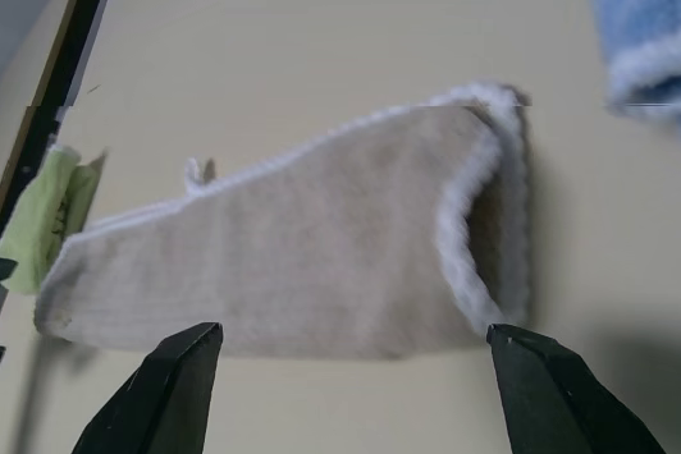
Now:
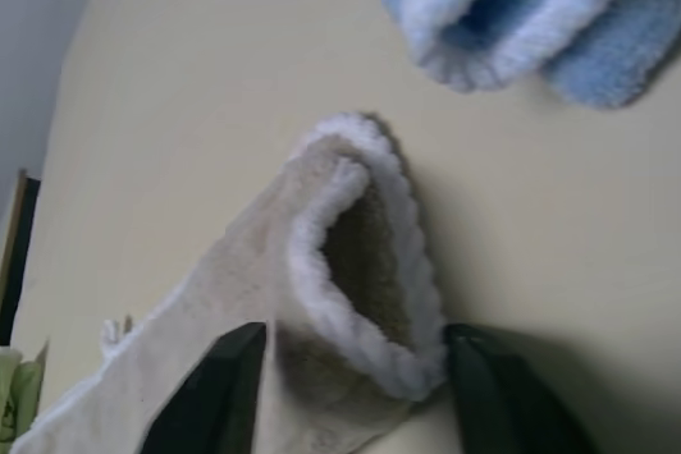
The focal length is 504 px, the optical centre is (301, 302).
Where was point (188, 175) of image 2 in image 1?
[309, 56]
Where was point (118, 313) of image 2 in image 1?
[199, 154]
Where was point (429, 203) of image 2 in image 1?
[535, 187]
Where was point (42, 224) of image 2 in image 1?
[111, 27]
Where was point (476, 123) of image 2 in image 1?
[597, 141]
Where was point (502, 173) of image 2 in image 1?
[600, 189]
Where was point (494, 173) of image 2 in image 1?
[595, 186]
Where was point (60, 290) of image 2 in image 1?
[129, 109]
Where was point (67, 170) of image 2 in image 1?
out of view
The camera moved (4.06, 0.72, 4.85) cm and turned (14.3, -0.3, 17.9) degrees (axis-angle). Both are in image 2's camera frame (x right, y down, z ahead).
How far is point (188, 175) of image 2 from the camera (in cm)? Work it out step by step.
In image 1: (309, 56)
Lens distortion: small
Corrected for the turn = (309, 56) rotated by (-14.3, 0.3, -17.9) degrees = (260, 204)
Parallax in x = 260 - 188 = 72 px
Pixels from centre = 260 - 301 = -41 px
Depth = (focal length · move right - pixels from centre · move ahead) / parallax = (504 · 4.06 - (-41) · 4.85) / 72 = (2046.24 - (-198.85)) / 72 = 2245.09 / 72 = 31.2 cm
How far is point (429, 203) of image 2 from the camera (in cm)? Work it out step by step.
In image 1: (535, 187)
Lens distortion: small
Corrected for the turn = (535, 187) rotated by (-14.3, 0.3, -17.9) degrees = (503, 249)
Parallax in x = 503 - 429 = 74 px
Pixels from centre = 503 - 301 = 202 px
Depth = (focal length · move right - pixels from centre · move ahead) / parallax = (504 · 4.06 - 202 · 4.85) / 74 = (2046.24 - 979.7) / 74 = 1066.54 / 74 = 14.4 cm
